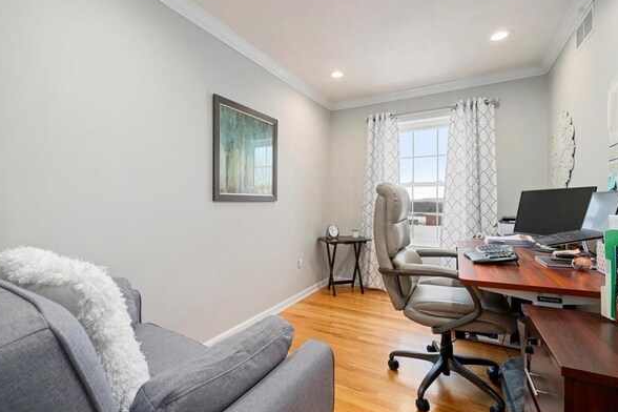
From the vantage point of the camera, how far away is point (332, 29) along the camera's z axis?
2291 mm

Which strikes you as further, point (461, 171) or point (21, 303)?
point (461, 171)

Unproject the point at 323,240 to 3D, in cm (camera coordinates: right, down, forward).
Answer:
(17, 42, 359)

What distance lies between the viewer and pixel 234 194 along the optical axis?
240cm

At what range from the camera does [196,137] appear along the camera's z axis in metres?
2.09

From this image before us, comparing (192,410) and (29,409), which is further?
(192,410)

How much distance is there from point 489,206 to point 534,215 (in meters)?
1.03

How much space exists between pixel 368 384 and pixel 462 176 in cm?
241

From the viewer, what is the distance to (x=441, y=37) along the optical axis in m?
2.42

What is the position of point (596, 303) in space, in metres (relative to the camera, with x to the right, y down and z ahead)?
(1.02, 0.34, 1.05)

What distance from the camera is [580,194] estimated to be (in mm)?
1774

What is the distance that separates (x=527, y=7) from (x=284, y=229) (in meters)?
2.62

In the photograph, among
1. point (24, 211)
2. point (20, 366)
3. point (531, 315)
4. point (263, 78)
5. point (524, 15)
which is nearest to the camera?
point (20, 366)

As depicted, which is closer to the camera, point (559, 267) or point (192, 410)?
point (192, 410)

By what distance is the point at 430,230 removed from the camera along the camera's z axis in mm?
3606

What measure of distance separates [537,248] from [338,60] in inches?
87.0

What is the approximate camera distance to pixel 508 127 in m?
3.13

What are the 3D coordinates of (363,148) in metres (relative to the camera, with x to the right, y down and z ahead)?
(0.71, -0.75, 3.85)

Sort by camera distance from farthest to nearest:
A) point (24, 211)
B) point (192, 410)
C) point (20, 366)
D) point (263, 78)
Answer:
1. point (263, 78)
2. point (24, 211)
3. point (192, 410)
4. point (20, 366)

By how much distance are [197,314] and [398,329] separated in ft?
5.42

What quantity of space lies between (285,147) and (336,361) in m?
2.04

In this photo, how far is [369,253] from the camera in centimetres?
370

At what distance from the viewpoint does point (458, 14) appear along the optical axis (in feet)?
6.97
